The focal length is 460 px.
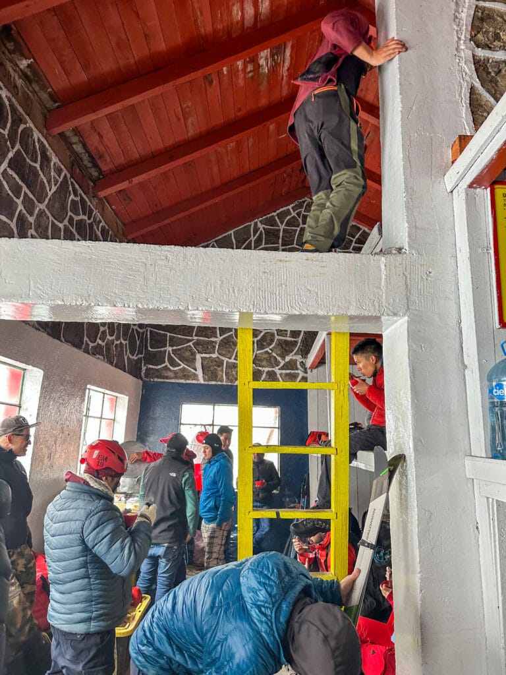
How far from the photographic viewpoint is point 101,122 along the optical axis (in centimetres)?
380

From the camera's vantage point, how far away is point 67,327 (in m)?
4.10

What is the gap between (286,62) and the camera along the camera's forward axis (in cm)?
405

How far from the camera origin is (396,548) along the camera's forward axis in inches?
48.8

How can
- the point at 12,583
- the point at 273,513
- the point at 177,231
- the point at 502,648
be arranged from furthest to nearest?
the point at 177,231
the point at 12,583
the point at 273,513
the point at 502,648

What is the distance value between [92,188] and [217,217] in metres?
2.01

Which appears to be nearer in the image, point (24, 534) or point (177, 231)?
point (24, 534)

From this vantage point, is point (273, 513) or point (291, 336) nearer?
point (273, 513)

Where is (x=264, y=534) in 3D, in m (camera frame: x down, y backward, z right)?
(1.77, -4.14, 0.10)

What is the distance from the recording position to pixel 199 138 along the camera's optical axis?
4.45 meters

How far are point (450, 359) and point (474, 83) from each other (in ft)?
2.80

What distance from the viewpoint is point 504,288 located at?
1194 millimetres

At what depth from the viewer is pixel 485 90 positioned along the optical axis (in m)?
1.40

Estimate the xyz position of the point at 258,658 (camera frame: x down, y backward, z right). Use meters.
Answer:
(0.74, -1.06, 0.01)

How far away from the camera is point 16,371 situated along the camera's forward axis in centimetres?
347

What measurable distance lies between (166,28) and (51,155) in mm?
1329

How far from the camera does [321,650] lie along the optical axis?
3.25 feet

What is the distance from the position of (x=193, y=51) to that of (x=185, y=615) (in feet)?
12.0

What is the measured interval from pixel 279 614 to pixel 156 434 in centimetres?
550

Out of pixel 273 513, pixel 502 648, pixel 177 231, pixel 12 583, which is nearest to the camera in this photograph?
pixel 502 648

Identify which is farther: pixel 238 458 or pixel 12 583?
pixel 12 583

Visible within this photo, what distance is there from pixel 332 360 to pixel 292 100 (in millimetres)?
3946

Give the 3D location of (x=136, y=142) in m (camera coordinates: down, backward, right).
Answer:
(-1.74, -4.11, -1.04)
